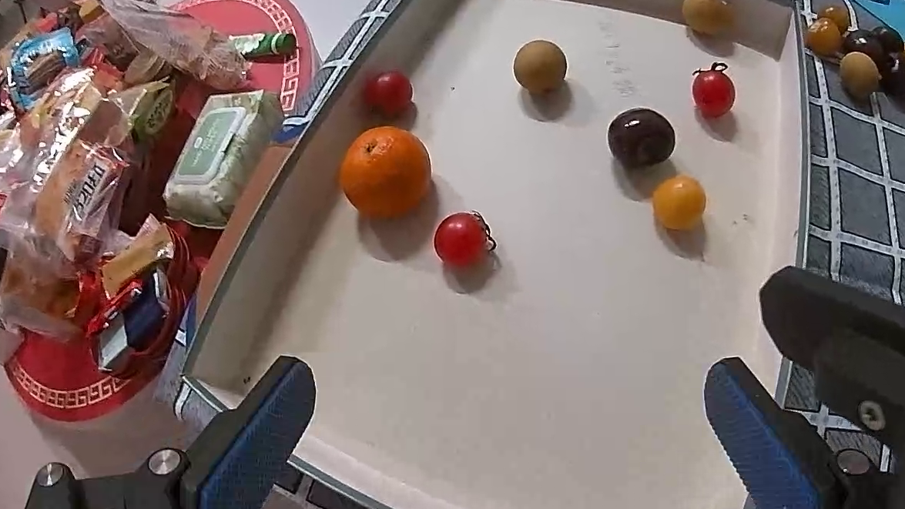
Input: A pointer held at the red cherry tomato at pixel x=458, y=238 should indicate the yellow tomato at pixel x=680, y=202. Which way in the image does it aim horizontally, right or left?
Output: right
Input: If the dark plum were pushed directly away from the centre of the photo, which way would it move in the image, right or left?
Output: right
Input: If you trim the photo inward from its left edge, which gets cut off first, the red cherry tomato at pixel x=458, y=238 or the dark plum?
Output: the red cherry tomato
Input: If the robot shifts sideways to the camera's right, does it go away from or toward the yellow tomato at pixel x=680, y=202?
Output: toward
